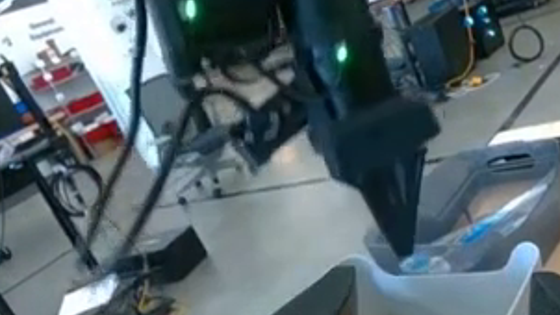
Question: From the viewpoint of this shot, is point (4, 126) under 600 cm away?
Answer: Yes.

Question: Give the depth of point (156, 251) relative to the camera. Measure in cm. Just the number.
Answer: 345.9

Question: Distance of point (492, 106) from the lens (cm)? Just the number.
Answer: 375.8

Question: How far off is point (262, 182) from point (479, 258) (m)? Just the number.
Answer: 4.144

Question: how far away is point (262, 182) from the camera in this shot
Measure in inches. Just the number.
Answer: 181.8

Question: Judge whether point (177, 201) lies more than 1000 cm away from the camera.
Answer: No.

